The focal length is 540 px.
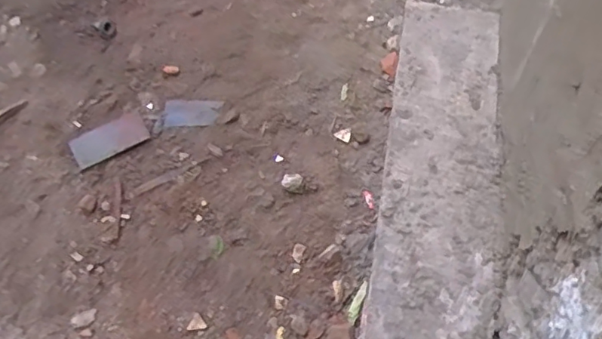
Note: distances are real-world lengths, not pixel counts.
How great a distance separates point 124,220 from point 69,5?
0.782m

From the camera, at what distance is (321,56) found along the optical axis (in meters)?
1.730

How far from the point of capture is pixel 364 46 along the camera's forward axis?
5.653 feet

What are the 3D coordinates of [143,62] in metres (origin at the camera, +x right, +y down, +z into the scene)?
(-0.487, -0.332, 1.792)

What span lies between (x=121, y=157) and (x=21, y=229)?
12.38 inches

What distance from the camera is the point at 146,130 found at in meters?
1.642

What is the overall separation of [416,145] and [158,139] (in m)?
0.741

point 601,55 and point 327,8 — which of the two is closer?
point 601,55

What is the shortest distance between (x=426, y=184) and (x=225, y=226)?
566mm

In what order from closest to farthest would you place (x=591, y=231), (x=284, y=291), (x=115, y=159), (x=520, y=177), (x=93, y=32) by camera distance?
1. (x=591, y=231)
2. (x=520, y=177)
3. (x=284, y=291)
4. (x=115, y=159)
5. (x=93, y=32)

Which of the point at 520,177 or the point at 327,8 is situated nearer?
the point at 520,177

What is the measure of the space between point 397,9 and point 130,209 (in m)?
1.029

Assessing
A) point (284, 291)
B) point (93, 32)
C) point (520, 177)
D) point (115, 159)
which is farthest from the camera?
point (93, 32)

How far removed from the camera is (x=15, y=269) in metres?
1.516

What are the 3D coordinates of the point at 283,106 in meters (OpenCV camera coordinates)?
(-0.050, -0.186, 1.667)

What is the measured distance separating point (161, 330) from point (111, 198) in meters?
0.412

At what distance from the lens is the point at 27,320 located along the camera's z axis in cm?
142.8

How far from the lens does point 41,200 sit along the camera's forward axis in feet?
5.387

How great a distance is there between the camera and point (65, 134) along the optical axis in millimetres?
1670

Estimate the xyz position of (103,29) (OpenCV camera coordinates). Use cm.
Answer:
(-61.3, -43.5, 181.5)

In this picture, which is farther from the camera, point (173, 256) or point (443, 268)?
point (173, 256)

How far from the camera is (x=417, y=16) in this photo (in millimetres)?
1740

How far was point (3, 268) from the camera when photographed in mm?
1511
